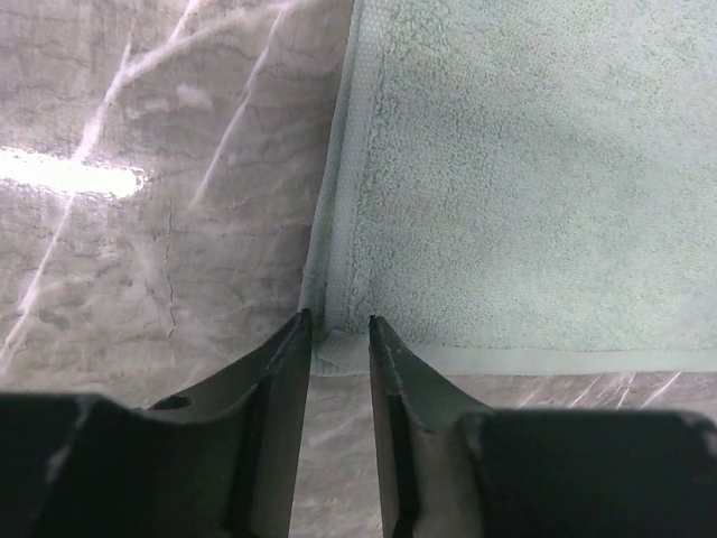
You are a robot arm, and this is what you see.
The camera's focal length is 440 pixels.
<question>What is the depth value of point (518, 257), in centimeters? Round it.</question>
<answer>Approximately 17 centimeters.</answer>
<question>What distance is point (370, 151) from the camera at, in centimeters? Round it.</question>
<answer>I'd estimate 13 centimeters.</answer>
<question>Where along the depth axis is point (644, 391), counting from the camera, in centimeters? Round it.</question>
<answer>Its depth is about 24 centimeters.</answer>
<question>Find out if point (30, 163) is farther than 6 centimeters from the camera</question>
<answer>Yes.</answer>
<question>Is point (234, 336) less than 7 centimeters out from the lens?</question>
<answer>No.</answer>
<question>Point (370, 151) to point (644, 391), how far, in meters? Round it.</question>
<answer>Looks like 0.21 meters.</answer>
